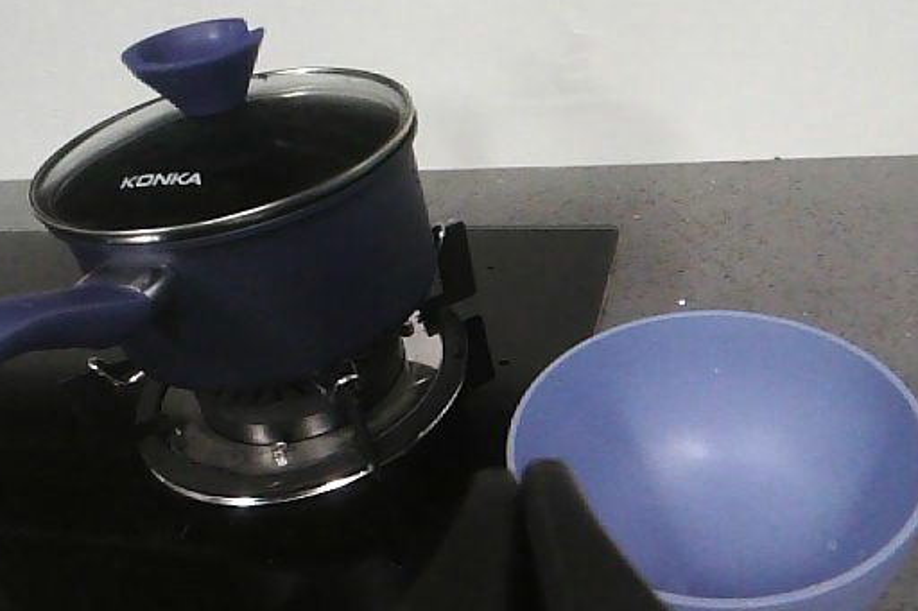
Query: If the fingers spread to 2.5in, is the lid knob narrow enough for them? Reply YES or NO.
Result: YES.
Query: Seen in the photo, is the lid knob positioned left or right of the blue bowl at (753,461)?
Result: left
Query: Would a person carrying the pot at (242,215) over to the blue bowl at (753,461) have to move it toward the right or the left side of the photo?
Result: right
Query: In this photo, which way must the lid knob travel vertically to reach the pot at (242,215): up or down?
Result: down
